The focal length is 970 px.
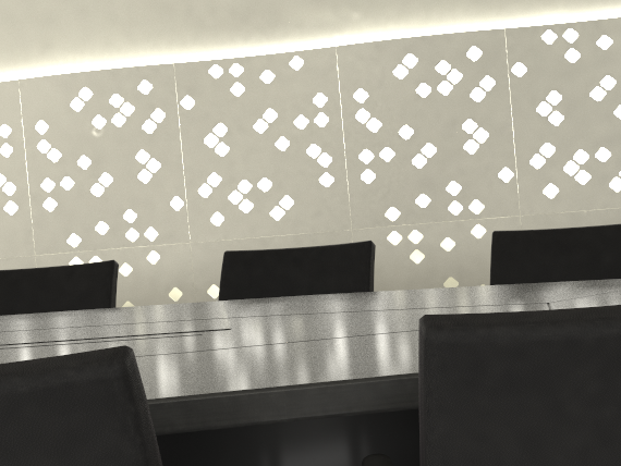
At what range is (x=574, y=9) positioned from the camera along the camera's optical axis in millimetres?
3308

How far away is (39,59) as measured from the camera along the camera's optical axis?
3.71 m

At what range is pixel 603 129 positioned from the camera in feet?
10.6

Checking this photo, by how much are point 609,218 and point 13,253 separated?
217cm

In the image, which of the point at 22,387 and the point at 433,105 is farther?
the point at 433,105

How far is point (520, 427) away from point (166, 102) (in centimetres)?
288

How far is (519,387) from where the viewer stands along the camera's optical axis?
82 cm

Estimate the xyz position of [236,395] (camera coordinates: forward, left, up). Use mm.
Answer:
(1100, 82, -183)

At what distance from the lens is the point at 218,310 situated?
202 centimetres

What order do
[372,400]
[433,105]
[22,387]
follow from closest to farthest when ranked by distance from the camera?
[22,387], [372,400], [433,105]

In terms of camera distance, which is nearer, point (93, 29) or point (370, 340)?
point (370, 340)

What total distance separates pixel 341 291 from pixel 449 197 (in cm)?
109

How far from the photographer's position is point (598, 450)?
0.83 m

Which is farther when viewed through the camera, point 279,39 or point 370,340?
point 279,39

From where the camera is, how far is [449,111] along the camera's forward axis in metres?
3.34

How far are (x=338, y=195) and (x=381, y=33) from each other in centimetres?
60

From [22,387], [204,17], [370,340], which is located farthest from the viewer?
[204,17]

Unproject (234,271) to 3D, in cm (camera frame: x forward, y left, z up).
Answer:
(253, 19, -10)

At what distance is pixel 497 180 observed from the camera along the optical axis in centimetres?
333

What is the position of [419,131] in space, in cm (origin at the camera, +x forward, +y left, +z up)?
(337, -38, 36)

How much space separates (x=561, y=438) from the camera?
831 mm

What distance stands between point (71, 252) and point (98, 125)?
480mm

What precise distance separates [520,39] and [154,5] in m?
1.35
